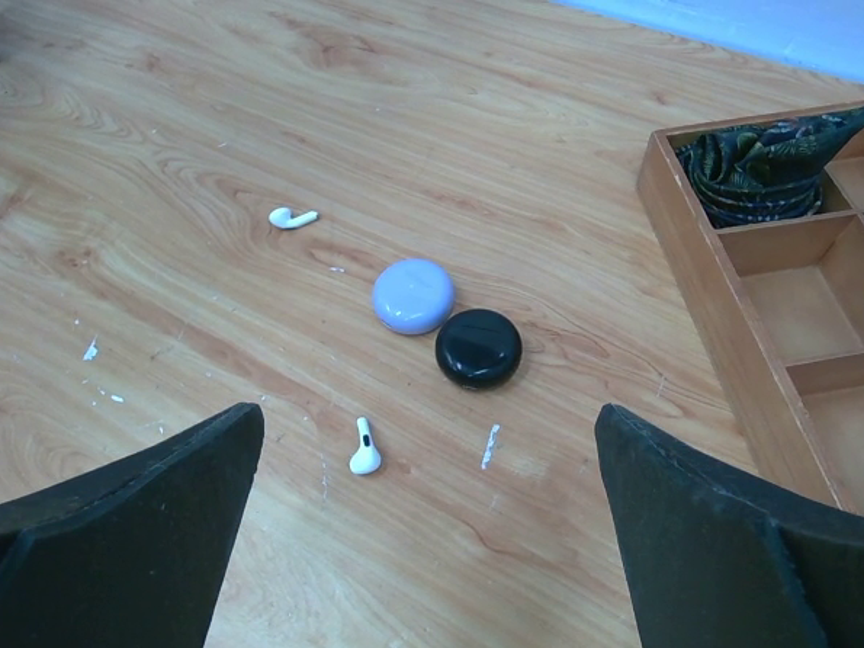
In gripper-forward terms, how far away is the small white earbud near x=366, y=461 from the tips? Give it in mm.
Still 62 millimeters.
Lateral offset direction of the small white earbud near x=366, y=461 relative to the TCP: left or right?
Looks like left.
